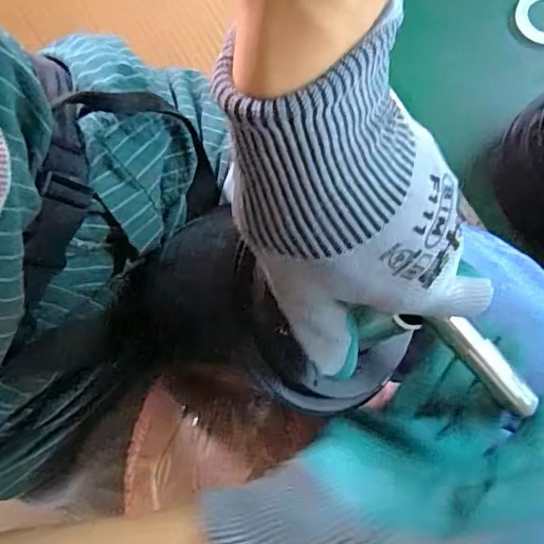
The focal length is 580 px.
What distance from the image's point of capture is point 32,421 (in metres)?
0.405

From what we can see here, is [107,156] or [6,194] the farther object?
[107,156]

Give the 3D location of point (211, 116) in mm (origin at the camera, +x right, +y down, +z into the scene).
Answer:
(-46, -121, 446)

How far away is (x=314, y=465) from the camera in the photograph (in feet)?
0.925

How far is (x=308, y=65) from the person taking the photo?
0.154 metres

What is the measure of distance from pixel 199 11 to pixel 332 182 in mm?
473

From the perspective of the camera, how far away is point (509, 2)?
51.6 centimetres

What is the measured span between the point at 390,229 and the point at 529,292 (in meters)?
0.209

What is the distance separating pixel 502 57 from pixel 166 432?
1.415 ft

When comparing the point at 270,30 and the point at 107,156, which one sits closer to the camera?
the point at 270,30

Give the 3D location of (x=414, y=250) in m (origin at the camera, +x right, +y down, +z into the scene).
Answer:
(0.054, -0.008, 0.213)

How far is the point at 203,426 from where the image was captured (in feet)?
1.242

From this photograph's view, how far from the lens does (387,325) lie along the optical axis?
28.8 centimetres

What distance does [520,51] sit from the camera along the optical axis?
1.658ft

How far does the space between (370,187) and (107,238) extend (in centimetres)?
25.0

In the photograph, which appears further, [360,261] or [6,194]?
[6,194]

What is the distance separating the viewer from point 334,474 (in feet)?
0.901

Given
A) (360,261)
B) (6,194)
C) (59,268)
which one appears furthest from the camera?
(59,268)

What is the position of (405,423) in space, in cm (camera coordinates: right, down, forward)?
(7.2, 8.0, 31.0)

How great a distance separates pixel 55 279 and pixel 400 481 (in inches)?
9.48

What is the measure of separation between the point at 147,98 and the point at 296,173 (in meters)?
0.241

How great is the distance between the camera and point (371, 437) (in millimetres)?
301

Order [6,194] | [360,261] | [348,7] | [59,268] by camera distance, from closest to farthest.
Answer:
1. [348,7]
2. [360,261]
3. [6,194]
4. [59,268]
